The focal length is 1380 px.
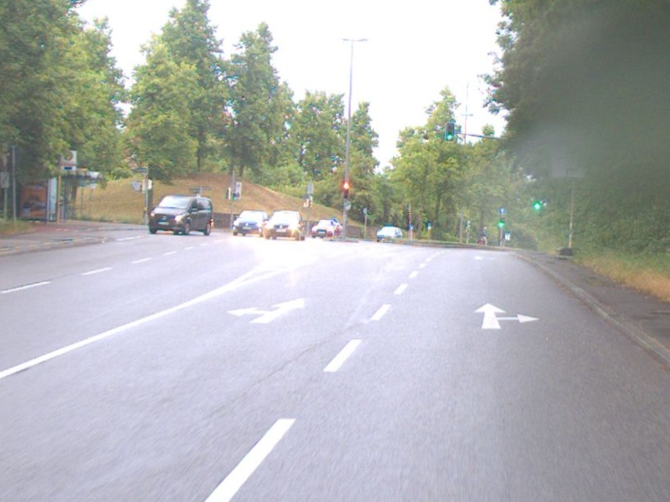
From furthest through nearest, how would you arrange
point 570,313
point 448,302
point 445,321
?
point 448,302
point 570,313
point 445,321

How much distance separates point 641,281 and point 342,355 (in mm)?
12998

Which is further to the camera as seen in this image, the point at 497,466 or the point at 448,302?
the point at 448,302

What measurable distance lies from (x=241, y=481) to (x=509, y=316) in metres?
12.0

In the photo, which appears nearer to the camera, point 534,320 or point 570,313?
point 534,320

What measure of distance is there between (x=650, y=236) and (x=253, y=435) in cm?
2480

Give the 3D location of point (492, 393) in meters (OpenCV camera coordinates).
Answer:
(1.28, 1.11, 11.25)

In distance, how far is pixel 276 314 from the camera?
19.7 metres

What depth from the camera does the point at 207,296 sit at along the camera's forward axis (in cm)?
2270

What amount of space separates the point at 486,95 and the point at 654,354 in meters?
28.4

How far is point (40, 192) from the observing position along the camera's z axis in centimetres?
6925

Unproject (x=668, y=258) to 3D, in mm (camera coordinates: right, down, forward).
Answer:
(6322, 158, 25716)

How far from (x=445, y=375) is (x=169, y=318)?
675 centimetres

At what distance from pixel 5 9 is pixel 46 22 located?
144 cm

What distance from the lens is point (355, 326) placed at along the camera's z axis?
17.5 m

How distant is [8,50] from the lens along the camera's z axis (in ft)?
141

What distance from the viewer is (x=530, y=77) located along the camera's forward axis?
109 feet

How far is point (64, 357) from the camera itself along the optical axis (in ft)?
45.1

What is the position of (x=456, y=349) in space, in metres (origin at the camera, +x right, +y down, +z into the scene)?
(1.31, 1.02, 14.84)

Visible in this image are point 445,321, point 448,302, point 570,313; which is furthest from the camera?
point 448,302

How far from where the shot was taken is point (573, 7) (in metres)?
18.9

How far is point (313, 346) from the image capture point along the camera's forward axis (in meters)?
15.1
